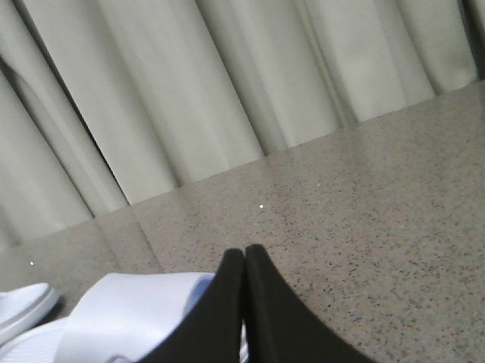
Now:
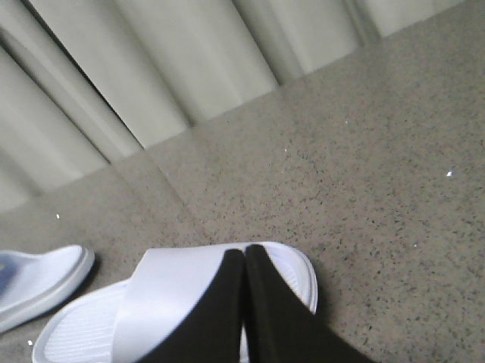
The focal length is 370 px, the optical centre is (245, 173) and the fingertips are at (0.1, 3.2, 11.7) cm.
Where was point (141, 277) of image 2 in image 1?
[96, 297]
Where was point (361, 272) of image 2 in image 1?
[313, 306]
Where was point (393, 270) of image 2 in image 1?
[343, 303]
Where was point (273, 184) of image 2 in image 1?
[245, 234]
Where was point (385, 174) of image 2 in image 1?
[346, 226]
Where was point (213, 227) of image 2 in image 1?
[181, 270]
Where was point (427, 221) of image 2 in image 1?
[378, 263]
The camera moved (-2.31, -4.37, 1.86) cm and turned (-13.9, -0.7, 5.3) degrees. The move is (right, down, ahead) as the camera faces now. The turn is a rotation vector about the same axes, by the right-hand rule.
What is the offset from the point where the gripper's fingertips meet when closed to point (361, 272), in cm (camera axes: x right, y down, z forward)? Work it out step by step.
Match in image 1: (313, 306)
Lens distortion: small
Without the rotation = (313, 306) rotated by (13.9, 0.7, -5.3) degrees = (321, 205)
Disparity in y = 205 - 272 = -67 px
Pixels from centre = 205 - 173 = 32 px
Depth = (focal length * move down - pixels from centre * move ahead) / disparity = (370 * (-4.37) - 32 * 1.86) / (-67) = (-1616.9 - 59.52) / (-67) = -1676.42 / (-67) = 25.0 cm
Right of the camera = (x - centre x) * depth / focal length = (361 - 245) * 25.0 / 370 = 7.8 cm
Down from the camera = (y - centre y) * depth / focal length = (272 - 173) * 25.0 / 370 = 6.7 cm
Offset = (right, down, depth) - fingertips = (7.8, 6.7, 25.0) - (0.1, 3.2, 11.7) = (7.7, 3.5, 13.3) cm
Between the fingers? no
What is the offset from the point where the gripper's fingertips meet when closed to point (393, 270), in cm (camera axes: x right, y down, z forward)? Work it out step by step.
Match in image 1: (343, 303)
Lens distortion: small
Without the rotation = (343, 303) rotated by (13.9, 0.7, -5.3) degrees = (350, 200)
Disparity in y = 200 - 270 = -70 px
Pixels from centre = 200 - 173 = 27 px
Depth = (focal length * move down - pixels from centre * move ahead) / disparity = (370 * (-4.37) - 27 * 1.86) / (-70) = (-1616.9 - 50.22) / (-70) = -1667.12 / (-70) = 23.8 cm
Right of the camera = (x - centre x) * depth / focal length = (393 - 245) * 23.8 / 370 = 9.5 cm
Down from the camera = (y - centre y) * depth / focal length = (270 - 173) * 23.8 / 370 = 6.2 cm
Offset = (right, down, depth) - fingertips = (9.5, 6.2, 23.8) - (0.1, 3.2, 11.7) = (9.4, 3.0, 12.1) cm
Between the fingers? no
